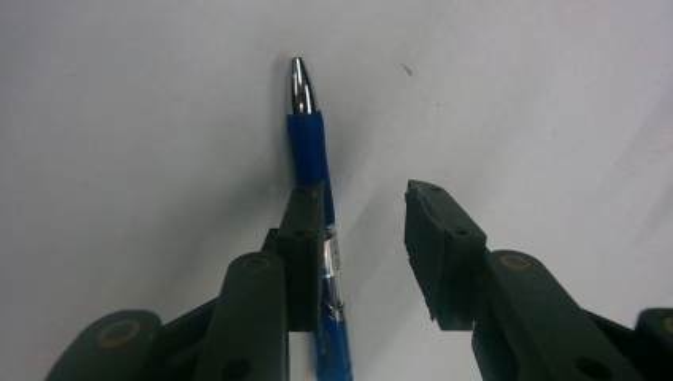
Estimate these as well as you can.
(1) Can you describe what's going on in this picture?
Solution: A blue pen with a shiny silver tip lies on a plain, pale surface. Two dark gripper fingers reach in from the bottom of the view, with the left one overlapping part of the pen. There are a few small marks and faint shadows on the surface.
(2) I want to know how far the blue pen near <310, 150> is from the camera. Report lengths in cm.
Solution: 11.7
(3) Depth of the spot at pixel <623, 280> from the viewer? Report lengths in cm.
Solution: 21.7
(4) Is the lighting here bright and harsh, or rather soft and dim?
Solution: Rather soft and dim
(5) From where this photo was taken, how far away is the spot at pixel <342, 340>? Report lengths in cm.
Solution: 14.7
